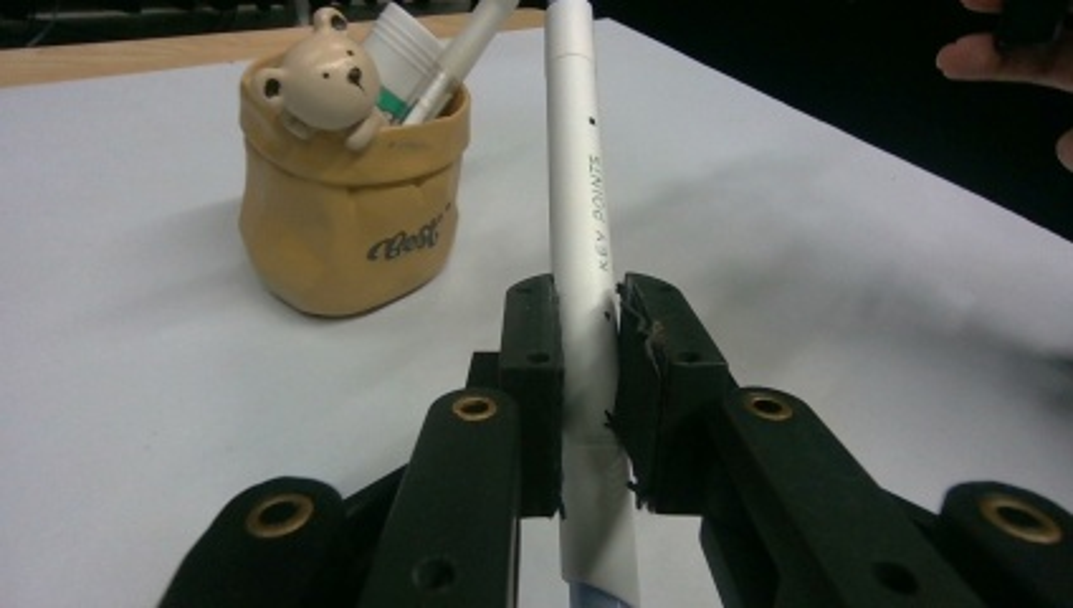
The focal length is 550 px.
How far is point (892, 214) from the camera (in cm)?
38.2
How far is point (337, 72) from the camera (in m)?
0.148
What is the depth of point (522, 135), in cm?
35.7
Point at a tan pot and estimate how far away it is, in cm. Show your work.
Location: (347, 221)
Opposite edges: (247, 179), (457, 206)
Apparent span = √((457 - 247)² + (206 - 179)²) = 212 px
Real span ≈ 7.5 cm
Depth = focal length · real span / apparent span = 550 · 7.5 / 212 = 19.5 cm
